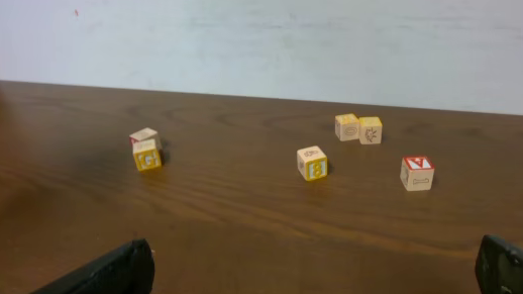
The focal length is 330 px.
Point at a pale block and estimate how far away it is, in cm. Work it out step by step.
Location: (347, 122)
Opposite edges: (345, 114), (349, 140)
Span in the image = √((349 - 345)² + (140 - 114)²) = 26 px
Physical span ≈ 3.9 cm
Depth = focal length · physical span / span in the image = 330 · 3.9 / 26 = 49.5 cm
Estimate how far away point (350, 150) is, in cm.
47.1
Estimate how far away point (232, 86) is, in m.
0.666
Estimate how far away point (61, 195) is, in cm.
40.9
